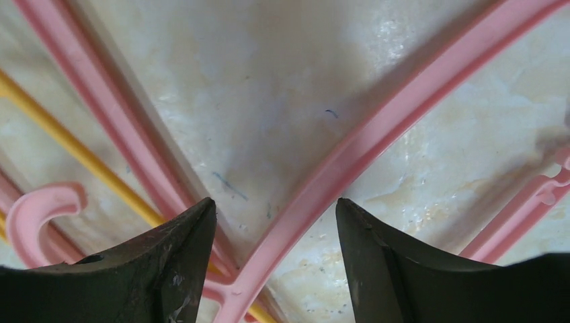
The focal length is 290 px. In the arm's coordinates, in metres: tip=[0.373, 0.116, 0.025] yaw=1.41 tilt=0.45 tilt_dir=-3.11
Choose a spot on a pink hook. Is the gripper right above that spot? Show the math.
Pink hook: pixel (58, 200)
Spot straight below the gripper: (279, 194)
Error right in the image ≈ -0.103 m
Error up in the image ≈ 0.007 m (measured parallel to the ground, though from here the point appears below the landing spot)
Image right, in the arm's axes = (cos(yaw), sin(yaw)) = (cos(1.41), sin(1.41)) = (0.160, 0.987)
Image up, in the arm's axes = (-sin(yaw), cos(yaw)) = (-0.987, 0.160)
Move = error right × image right + error up × image up = -0.103 × (0.160, 0.987) + 0.007 × (-0.987, 0.160) = (-0.023, -0.101) m
Goal = tip + move = (0.373, 0.116) + (-0.023, -0.101) = (0.350, 0.015) m
Distance to move = √((-0.023)² + (-0.101)²) = 0.104 m
Lined up (within 0.02 m)? 0.104 ≥ 0.02, so no
